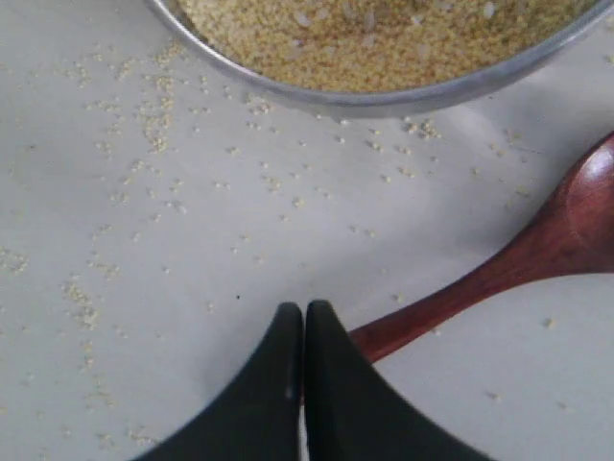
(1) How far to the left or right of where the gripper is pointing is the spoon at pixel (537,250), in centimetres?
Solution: 7.3 cm to the right.
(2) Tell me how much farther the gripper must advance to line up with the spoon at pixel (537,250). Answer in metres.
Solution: 0.031 m.
